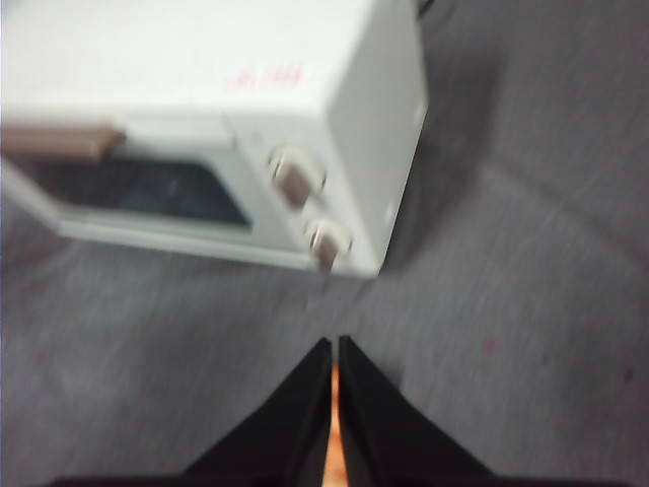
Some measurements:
how much deeper in the frame is the spot at (443, 232) than the spot at (381, 463)
In millimetres, please. -> by 345mm
Who's farther from the camera here, the spot at (322, 26) or the spot at (599, 180)? -> The spot at (599, 180) is deeper.
Camera-wise, the spot at (528, 193) or the spot at (34, 53), which is closer? -> The nearer one is the spot at (34, 53).
So how far away from us is the spot at (279, 346) in this picture in millimetres? -> It's 388mm away.
